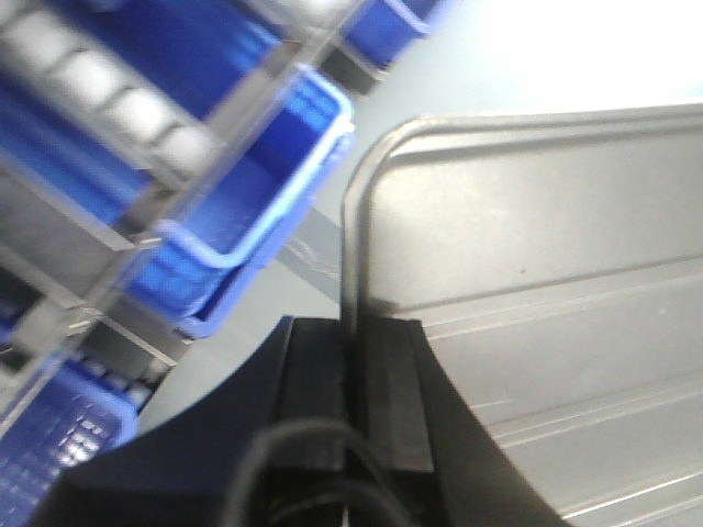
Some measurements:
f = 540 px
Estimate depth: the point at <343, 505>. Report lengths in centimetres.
7.3

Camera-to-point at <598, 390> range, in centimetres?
17.5

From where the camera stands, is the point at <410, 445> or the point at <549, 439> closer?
point at <410, 445>

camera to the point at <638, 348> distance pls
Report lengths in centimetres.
17.7

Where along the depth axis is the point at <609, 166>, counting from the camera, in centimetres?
15.3

